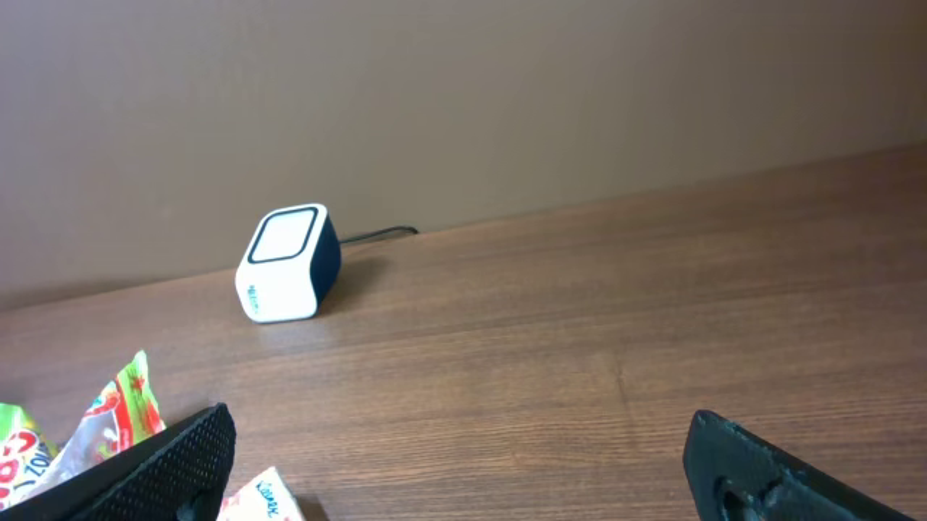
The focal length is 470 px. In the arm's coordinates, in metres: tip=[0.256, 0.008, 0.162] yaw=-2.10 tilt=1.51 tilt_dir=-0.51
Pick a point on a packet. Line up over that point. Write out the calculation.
Packet: at (262, 500)
Where the gripper would land: below the picture
Offset right in the picture ≈ -0.146 m
Offset up in the picture ≈ 0.101 m
Picture right, in the arm's axes = (cos(yaw), sin(yaw)) = (cos(-2.10), sin(-2.10)) = (-0.505, -0.863)
Picture up, in the arm's axes = (-sin(yaw), cos(yaw)) = (0.863, -0.505)
Move = offset right × picture right + offset up × picture up = -0.146 × (-0.505, -0.863) + 0.101 × (0.863, -0.505) = (0.161, 0.075) m
Goal = tip + move = (0.256, 0.008) + (0.161, 0.075) = (0.417, 0.083) m
Length of the move = √(0.161² + 0.075²) = 0.178 m
Lined up before moving (within 0.02 m)? 0.178 ≥ 0.02, so no
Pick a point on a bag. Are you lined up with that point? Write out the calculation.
Bag: at (89, 418)
Where the gripper would land: below the picture
Offset right in the picture ≈ -0.306 m
Offset up in the picture ≈ 0.175 m
Picture right, in the arm's axes = (cos(yaw), sin(yaw)) = (cos(-2.10), sin(-2.10)) = (-0.505, -0.863)
Picture up, in the arm's axes = (-sin(yaw), cos(yaw)) = (0.863, -0.505)
Move = offset right × picture right + offset up × picture up = -0.306 × (-0.505, -0.863) + 0.175 × (0.863, -0.505) = (0.306, 0.176) m
Goal = tip + move = (0.256, 0.008) + (0.306, 0.176) = (0.562, 0.184) m
Length of the move = √(0.306² + 0.176²) = 0.353 m
Lined up (within 0.02 m)? 0.353 ≥ 0.02, so no
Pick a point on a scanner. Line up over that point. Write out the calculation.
Scanner: at (287, 264)
Where the gripper would land: below the picture
Offset right in the picture ≈ -0.211 m
Offset up in the picture ≈ 0.359 m
Picture right, in the arm's axes = (cos(yaw), sin(yaw)) = (cos(-2.10), sin(-2.10)) = (-0.505, -0.863)
Picture up, in the arm's axes = (-sin(yaw), cos(yaw)) = (0.863, -0.505)
Move = offset right × picture right + offset up × picture up = -0.211 × (-0.505, -0.863) + 0.359 × (0.863, -0.505) = (0.416, 0.001) m
Goal = tip + move = (0.256, 0.008) + (0.416, 0.001) = (0.672, 0.009) m
Length of the move = √(0.416² + 0.001²) = 0.416 m
Lined up before moving (within 0.02 m)? 0.416 ≥ 0.02, so no
